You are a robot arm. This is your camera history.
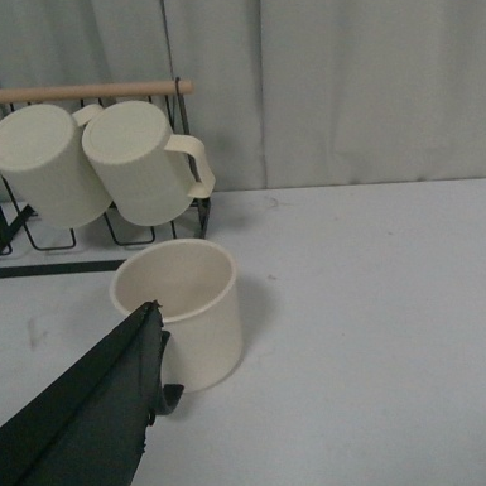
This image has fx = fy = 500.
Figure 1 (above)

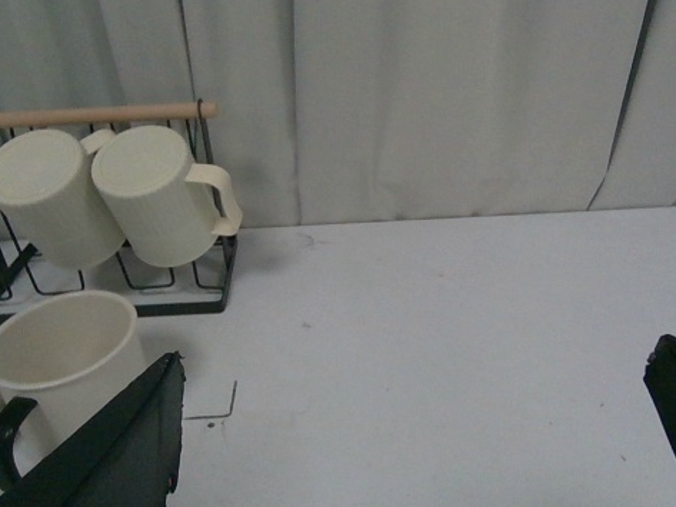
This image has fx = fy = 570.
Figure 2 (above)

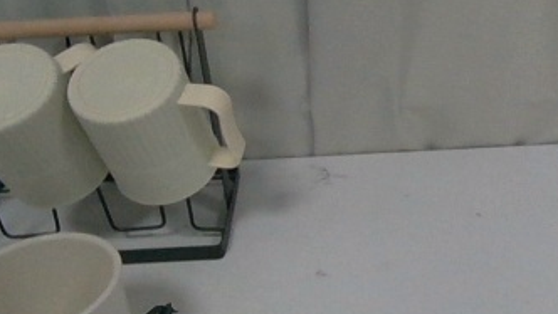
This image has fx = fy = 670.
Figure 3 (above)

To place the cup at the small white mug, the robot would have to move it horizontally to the left in the image.
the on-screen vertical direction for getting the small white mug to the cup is up
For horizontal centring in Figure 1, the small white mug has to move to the right.
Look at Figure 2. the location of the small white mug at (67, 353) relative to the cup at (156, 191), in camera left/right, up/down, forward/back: 6.6 cm left, 11.9 cm down and 0.1 cm back
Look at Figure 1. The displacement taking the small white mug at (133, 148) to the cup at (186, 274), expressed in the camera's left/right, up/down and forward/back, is 4.2 cm right, 10.8 cm down and 1.3 cm forward.
